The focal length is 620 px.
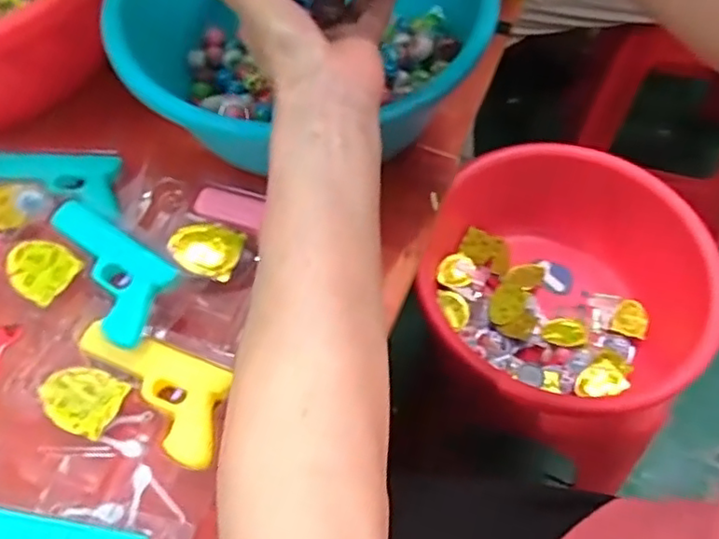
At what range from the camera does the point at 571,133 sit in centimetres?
152.3

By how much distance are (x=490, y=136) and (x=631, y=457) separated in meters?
0.977

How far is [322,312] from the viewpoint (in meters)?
0.266

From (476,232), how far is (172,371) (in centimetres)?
48.1

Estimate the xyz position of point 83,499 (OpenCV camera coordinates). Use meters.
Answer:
(-0.165, 0.137, 0.376)

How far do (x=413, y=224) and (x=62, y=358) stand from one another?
260 mm

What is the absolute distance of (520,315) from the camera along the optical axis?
73.3 cm

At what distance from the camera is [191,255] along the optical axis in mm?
443

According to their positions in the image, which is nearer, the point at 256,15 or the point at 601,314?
the point at 256,15

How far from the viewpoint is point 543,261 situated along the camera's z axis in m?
0.796

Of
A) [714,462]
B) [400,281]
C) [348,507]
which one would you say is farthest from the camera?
[714,462]

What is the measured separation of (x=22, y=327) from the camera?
41.0cm

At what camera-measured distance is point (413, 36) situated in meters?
0.505

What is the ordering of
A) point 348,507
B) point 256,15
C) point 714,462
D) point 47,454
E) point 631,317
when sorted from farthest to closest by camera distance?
point 714,462, point 631,317, point 47,454, point 256,15, point 348,507

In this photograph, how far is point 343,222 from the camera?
0.287m

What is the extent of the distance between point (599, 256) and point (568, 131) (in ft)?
2.719

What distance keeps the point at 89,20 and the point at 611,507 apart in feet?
1.711

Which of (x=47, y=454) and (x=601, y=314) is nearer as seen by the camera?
(x=47, y=454)

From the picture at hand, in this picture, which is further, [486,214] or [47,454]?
[486,214]

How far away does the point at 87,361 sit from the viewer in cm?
40.6

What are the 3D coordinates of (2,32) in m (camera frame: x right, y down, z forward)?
(-0.239, -0.159, 0.423)

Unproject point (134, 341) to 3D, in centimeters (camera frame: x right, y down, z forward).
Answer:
(-14.1, 4.5, 39.6)

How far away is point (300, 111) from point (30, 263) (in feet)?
0.804
